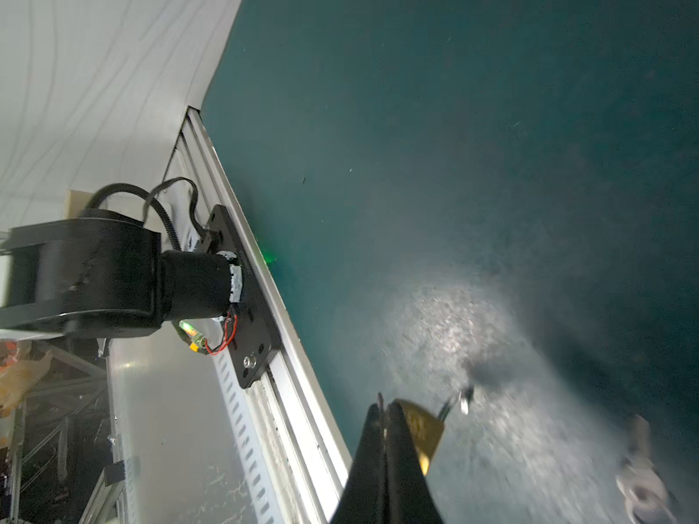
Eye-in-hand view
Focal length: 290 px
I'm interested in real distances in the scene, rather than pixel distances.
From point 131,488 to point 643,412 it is 27.3 inches.
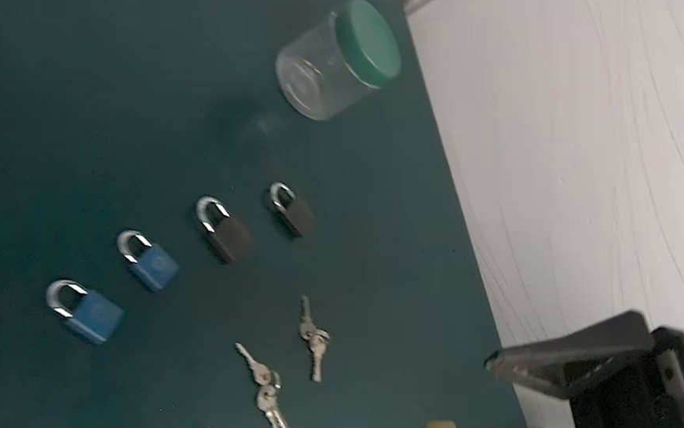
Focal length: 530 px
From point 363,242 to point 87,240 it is 11.7 inches.
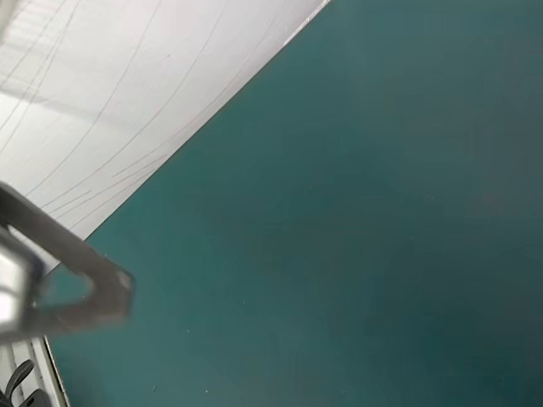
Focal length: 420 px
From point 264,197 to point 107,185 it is 11.1 inches.
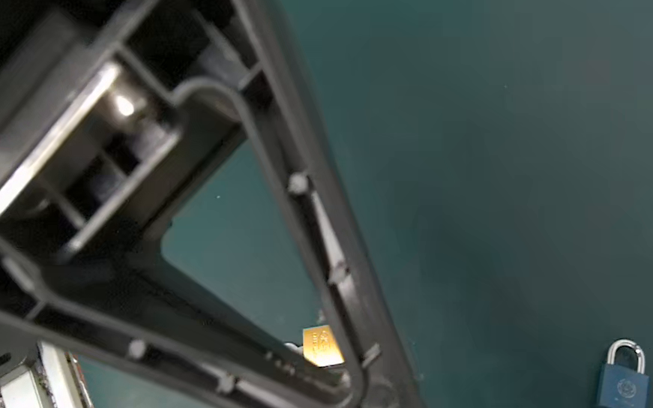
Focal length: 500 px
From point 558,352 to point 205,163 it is 10.7 inches.
